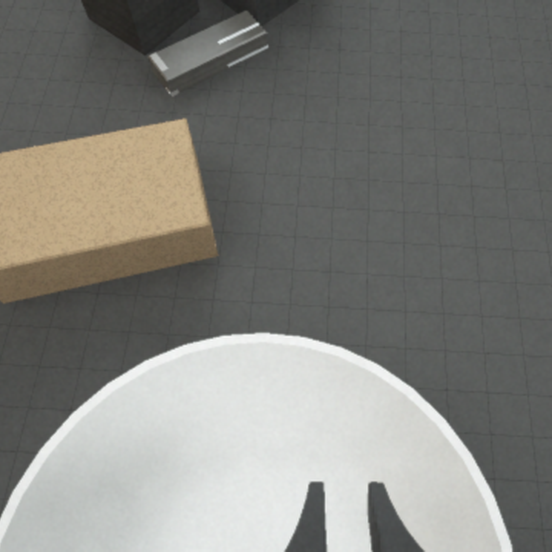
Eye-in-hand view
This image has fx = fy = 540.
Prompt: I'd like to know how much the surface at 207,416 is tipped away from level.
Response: 43 deg

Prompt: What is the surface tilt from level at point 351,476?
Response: 34 deg

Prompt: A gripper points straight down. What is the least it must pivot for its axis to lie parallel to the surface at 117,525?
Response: 51 deg

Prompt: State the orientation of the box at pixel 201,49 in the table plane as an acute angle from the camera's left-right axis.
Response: 34 deg

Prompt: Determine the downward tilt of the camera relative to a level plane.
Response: 66 deg

